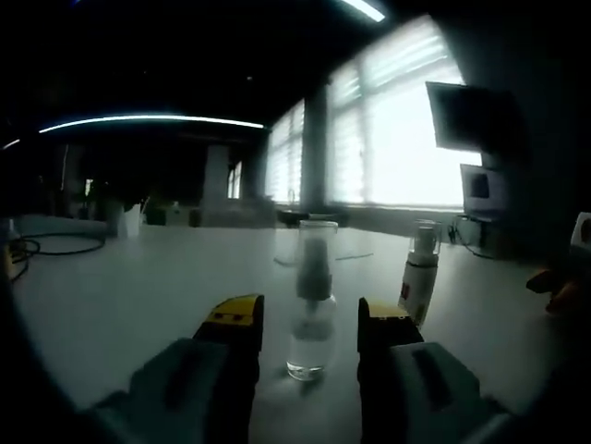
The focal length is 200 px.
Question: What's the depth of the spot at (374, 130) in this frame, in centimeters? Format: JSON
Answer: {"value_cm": 169.6}

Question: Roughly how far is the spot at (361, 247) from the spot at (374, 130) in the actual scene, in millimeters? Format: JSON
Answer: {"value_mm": 1489}

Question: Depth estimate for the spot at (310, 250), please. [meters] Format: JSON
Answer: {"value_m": 0.106}

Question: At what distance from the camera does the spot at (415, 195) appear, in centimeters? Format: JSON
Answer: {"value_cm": 133.2}

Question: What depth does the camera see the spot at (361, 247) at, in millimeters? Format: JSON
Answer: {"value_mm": 638}

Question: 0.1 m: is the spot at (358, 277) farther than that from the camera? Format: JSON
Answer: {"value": true}

